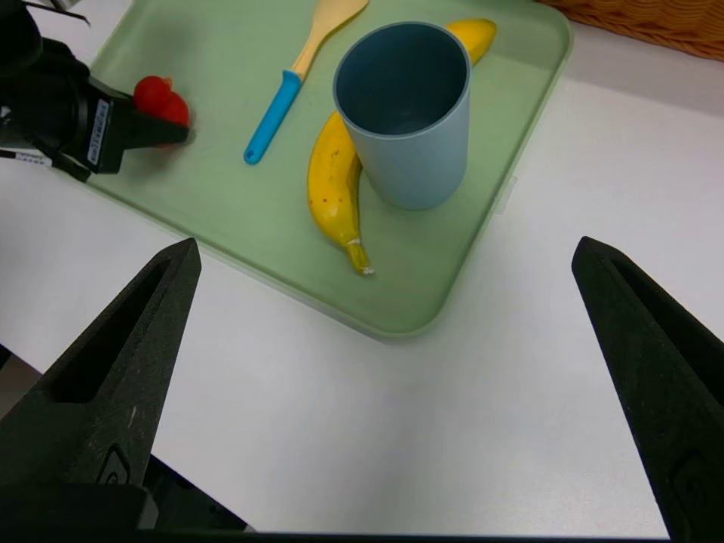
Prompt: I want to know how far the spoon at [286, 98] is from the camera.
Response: around 37.9 centimetres

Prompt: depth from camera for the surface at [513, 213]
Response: around 33.1 centimetres

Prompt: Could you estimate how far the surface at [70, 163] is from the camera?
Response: around 30.5 centimetres

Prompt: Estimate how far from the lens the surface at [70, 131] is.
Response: around 29.7 centimetres

